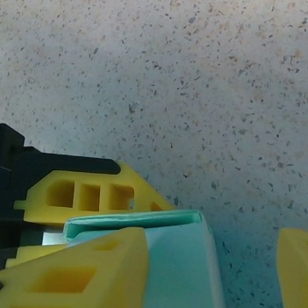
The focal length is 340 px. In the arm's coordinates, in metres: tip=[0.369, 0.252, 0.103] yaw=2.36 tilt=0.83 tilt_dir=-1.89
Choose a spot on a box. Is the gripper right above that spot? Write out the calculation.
Box: at (178, 263)
Going straight down, the gripper lands at: (213, 244)
Gap right in the picture ≈ -0.009 m
Gap up in the picture ≈ -0.005 m
Picture right, in the arm's axes = (cos(yaw), sin(yaw)) = (cos(2.36), sin(2.36)) = (-0.710, 0.704)
Picture up, in the arm's axes = (-sin(yaw), cos(yaw)) = (-0.704, -0.710)
Move = gap right × picture right + gap up × picture up = -0.009 × (-0.710, 0.704) + (-0.005) × (-0.704, -0.710) = (0.010, -0.003) m
Goal = tip + move = (0.369, 0.252) + (0.010, -0.003) = (0.379, 0.249) m
Length of the move = √(0.010² + (-0.003)²) = 0.010 m
Lined up (within 0.02 m)? 0.010 < 0.02, so yes
